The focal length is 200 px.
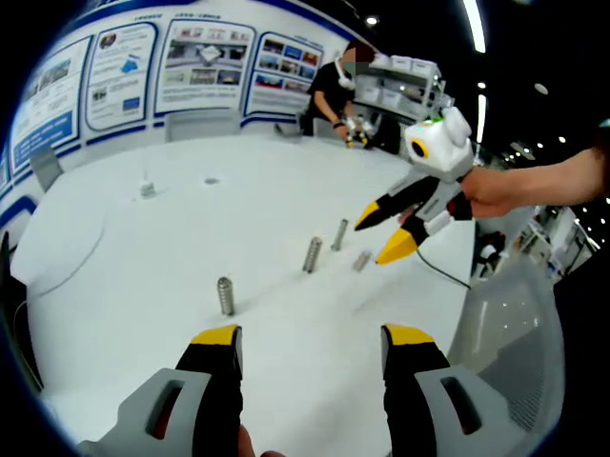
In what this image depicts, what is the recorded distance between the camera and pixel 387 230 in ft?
1.442

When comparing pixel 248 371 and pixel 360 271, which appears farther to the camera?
pixel 360 271

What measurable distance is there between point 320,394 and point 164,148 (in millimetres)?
961

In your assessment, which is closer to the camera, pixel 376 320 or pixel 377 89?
pixel 376 320

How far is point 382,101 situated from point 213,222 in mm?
2632

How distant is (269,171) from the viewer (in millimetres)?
580

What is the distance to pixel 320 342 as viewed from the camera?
0.203 metres

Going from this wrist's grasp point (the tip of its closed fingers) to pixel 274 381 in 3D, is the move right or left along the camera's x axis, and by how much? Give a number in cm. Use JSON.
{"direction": "left", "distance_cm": 3.6}

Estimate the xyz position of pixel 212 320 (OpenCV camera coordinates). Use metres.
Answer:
(-0.108, 0.098, 0.194)

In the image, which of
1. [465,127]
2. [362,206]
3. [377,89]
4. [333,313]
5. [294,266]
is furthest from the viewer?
[377,89]

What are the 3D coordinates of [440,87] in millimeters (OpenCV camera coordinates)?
(1675, -1855, 1642)

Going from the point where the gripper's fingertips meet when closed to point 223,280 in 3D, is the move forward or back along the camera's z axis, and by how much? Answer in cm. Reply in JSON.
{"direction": "forward", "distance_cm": 6.2}

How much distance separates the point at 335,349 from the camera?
198 mm

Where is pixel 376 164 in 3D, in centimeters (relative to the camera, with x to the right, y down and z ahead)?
(36.8, -37.8, 102.3)

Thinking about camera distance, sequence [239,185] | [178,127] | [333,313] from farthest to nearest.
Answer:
[178,127], [239,185], [333,313]

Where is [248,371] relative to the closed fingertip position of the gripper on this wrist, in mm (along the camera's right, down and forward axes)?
(-63, 77, 42)

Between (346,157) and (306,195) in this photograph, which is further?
(346,157)

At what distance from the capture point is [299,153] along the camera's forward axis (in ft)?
2.727

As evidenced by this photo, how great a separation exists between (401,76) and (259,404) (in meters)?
2.914

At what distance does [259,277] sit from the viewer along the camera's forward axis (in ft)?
0.859

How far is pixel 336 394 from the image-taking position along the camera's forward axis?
15.4 centimetres

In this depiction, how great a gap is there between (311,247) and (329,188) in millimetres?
342

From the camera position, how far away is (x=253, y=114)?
1.981 meters

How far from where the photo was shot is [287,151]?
2.695ft

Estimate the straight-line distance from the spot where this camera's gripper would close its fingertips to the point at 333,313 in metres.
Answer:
0.133

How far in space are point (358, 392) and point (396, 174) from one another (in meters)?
1.027

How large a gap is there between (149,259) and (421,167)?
0.399 meters
